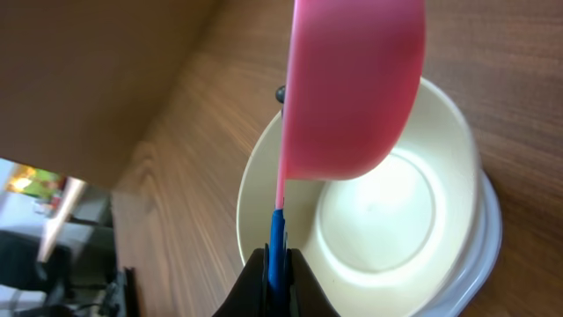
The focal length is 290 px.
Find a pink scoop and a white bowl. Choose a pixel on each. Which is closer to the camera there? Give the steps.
Pink scoop: pixel (356, 47), depth ≈ 7.3 cm
White bowl: pixel (380, 225), depth ≈ 21.2 cm
Depths: 7.3 < 21.2
Closer: pink scoop
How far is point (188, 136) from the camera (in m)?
0.616
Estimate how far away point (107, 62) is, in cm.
73.8
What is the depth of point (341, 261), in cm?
22.1
